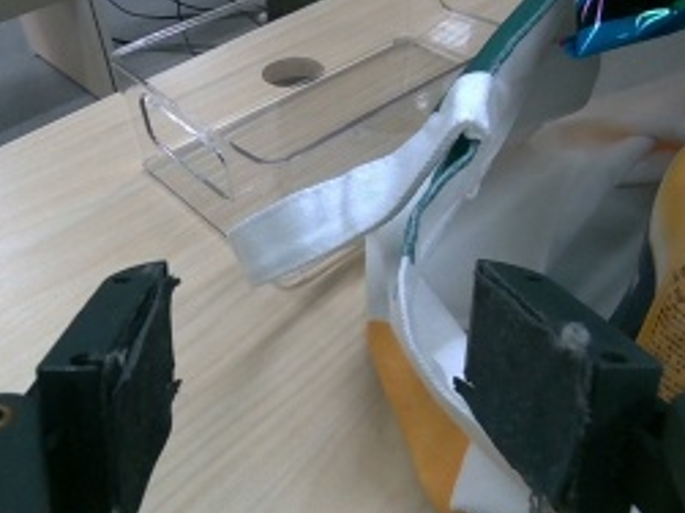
Find the distance between pixel (661, 440) and the camera. (in mm)
Answer: 70 mm.
closest to cam between pixel (478, 336) and pixel (375, 495)?
Answer: Pixel (478, 336).
Let me know the depth of pixel (645, 358). (in mm)
Answer: 74 mm.
Can you tell how far pixel (397, 437) is from the camera in mm?
Answer: 248 mm.
Okay, pixel (405, 184) versus pixel (530, 394): which one's closer to the camera?
Answer: Pixel (530, 394).
distance from pixel (478, 336) to pixel (530, 394) in mm?
Answer: 16 mm.
